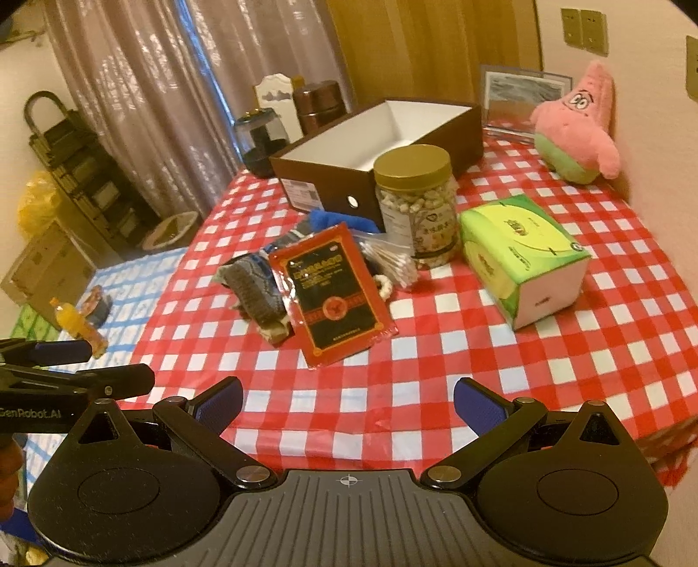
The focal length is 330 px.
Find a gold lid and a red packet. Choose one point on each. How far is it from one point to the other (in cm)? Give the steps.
Gold lid: pixel (418, 166), depth ≈ 33.5 cm
Red packet: pixel (338, 312), depth ≈ 37.6 cm
Difference in the image plane ≈ 18.5 cm
Depth difference = 37.6 - 33.5 = 4.1 cm
Distance = √(difference in the image plane² + depth difference²) = √(18.5² + 4.1²) = 18.9 cm
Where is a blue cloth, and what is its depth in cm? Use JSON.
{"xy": [326, 217], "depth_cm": 49.9}
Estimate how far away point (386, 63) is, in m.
0.635
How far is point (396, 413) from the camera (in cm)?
29.5
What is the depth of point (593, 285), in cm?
32.2
